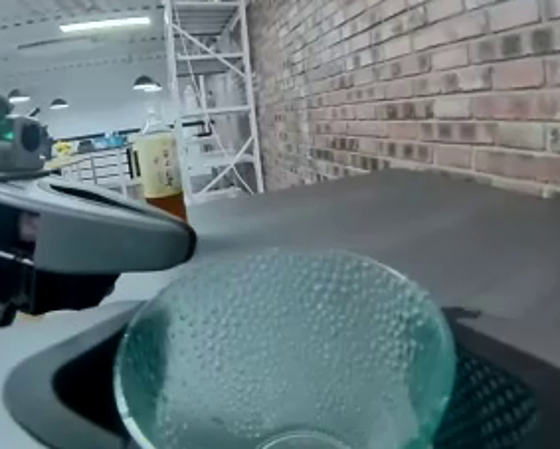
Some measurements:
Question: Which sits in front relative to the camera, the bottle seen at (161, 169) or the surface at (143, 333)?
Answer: The surface at (143, 333) is closer.

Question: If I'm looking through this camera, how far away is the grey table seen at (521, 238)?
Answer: The depth is 34.8 centimeters.

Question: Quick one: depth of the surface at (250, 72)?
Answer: Approximately 203.2 centimeters.

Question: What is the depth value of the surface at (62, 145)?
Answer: The surface at (62, 145) sits about 226.2 centimeters away.

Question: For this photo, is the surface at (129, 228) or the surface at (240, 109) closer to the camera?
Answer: It looks like the surface at (129, 228) is nearer.

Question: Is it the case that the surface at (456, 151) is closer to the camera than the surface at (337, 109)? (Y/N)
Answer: Y

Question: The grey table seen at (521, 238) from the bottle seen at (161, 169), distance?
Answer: It comes to 52.1 centimeters.

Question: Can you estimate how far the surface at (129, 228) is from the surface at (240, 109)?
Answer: roughly 218.8 centimeters

